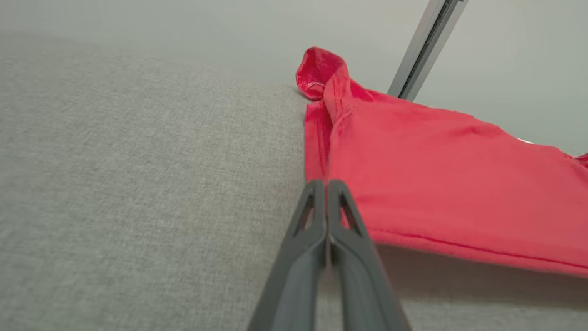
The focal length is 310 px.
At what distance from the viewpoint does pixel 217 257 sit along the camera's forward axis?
15.7cm

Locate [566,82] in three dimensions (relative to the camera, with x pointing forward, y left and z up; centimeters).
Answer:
(61.6, -62.4, 19.3)

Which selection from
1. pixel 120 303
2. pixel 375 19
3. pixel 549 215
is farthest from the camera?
pixel 375 19

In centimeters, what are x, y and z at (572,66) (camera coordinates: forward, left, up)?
(59.2, -61.7, 22.1)

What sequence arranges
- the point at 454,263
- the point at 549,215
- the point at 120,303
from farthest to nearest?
the point at 549,215, the point at 454,263, the point at 120,303

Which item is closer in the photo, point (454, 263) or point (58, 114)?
point (454, 263)

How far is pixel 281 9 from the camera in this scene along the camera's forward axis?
0.594 metres

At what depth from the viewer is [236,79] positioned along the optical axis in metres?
0.326

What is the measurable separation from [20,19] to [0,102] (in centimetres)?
60.3

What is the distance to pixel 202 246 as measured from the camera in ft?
0.526

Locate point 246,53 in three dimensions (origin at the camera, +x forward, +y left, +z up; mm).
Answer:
(656, 96, 234)

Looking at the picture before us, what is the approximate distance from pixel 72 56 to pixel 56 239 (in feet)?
0.711

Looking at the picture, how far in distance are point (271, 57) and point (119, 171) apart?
52.3 centimetres

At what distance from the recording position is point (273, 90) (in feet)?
1.056

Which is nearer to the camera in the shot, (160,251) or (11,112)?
(160,251)

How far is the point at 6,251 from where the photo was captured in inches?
5.64

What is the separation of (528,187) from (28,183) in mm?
340

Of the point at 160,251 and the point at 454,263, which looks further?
the point at 454,263

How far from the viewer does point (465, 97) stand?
66.9 centimetres

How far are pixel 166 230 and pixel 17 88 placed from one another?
0.178 meters

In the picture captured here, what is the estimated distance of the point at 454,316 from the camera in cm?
15.2

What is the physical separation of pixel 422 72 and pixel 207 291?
0.655m

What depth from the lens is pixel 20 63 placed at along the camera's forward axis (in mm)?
270
